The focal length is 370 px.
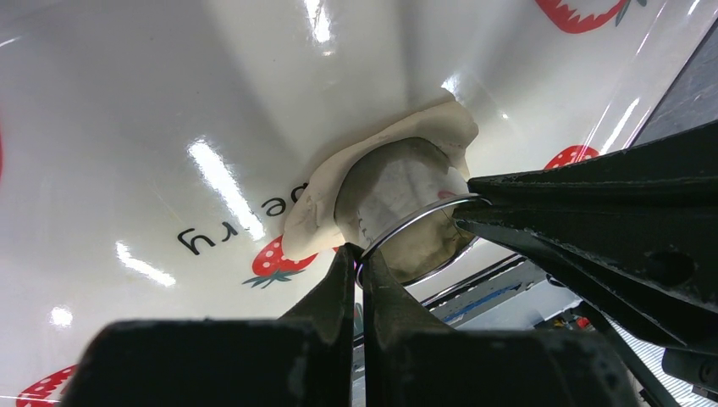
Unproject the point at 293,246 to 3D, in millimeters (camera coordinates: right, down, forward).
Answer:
(-29, 16, 147)

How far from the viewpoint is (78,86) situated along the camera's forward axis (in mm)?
77

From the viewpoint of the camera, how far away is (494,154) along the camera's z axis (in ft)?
0.585

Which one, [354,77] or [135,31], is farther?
[354,77]

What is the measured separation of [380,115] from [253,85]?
0.045m

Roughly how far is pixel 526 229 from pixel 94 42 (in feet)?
0.389

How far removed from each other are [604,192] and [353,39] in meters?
0.078

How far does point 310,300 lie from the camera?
0.089 meters

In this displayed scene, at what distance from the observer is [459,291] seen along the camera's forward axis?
349mm

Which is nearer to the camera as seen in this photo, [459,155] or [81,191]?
[81,191]

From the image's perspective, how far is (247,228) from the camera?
0.140 meters

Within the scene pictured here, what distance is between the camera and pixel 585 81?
0.163 metres

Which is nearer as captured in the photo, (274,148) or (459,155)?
(274,148)

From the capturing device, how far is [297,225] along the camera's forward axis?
13.9 cm

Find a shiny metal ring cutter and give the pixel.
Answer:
(398, 186)

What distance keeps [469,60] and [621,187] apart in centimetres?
6.1

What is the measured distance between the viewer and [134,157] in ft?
0.314

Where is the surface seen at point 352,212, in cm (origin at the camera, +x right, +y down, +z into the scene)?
(-0.5, 0.3, 13.9)
